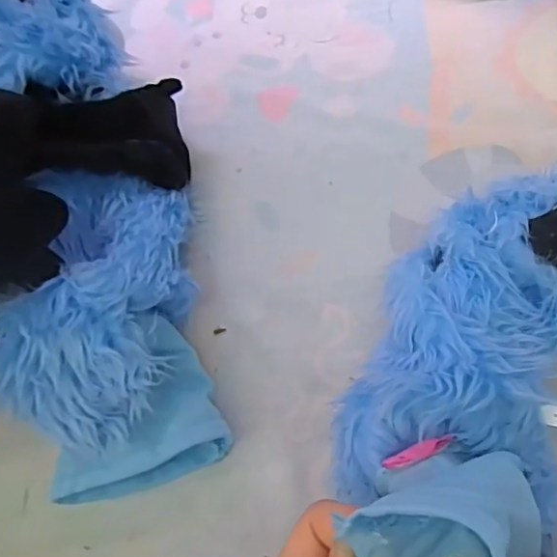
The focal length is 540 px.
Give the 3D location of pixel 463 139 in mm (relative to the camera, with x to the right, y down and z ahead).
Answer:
(135, -100, 364)

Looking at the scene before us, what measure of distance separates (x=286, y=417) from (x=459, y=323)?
12.6 cm

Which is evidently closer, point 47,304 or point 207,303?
point 47,304

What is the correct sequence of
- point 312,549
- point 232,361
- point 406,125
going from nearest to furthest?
1. point 312,549
2. point 232,361
3. point 406,125

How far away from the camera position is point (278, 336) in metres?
0.341

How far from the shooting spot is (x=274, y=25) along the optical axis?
0.461 metres

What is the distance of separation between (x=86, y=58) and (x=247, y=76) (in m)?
0.116

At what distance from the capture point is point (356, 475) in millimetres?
233

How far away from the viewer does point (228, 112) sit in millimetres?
429

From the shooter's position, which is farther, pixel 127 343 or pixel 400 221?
pixel 400 221

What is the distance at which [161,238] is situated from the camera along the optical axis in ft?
1.079

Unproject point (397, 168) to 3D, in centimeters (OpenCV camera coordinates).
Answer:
(8.7, -7.8, 37.0)

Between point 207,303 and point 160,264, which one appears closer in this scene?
point 160,264

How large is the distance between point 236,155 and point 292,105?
0.193 ft

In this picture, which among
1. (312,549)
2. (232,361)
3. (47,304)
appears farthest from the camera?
(232,361)

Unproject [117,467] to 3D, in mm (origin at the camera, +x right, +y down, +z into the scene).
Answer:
(-77, 98, 313)

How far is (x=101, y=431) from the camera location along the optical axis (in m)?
0.314

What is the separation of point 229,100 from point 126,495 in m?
0.282

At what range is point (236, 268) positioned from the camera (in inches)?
14.56

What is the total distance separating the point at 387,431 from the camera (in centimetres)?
23.1

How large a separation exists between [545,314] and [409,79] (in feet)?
0.742

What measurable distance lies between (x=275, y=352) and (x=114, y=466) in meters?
0.101

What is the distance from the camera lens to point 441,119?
377 millimetres
